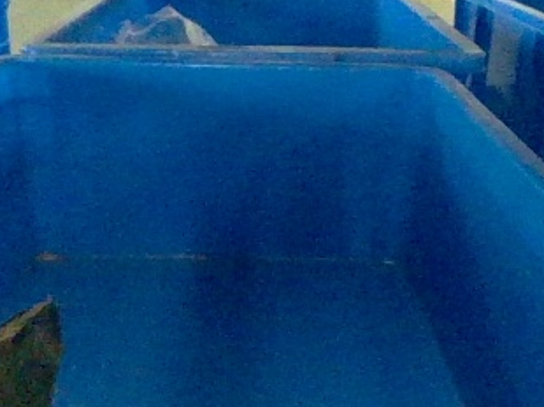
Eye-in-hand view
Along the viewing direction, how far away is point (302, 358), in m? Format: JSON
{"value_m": 0.452}
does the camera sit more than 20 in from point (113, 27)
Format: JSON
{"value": true}
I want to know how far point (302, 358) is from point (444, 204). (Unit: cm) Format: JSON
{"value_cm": 13.4}
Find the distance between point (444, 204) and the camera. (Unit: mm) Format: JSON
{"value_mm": 447}
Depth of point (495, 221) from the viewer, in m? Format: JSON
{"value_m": 0.357}
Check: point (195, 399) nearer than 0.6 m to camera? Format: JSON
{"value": true}
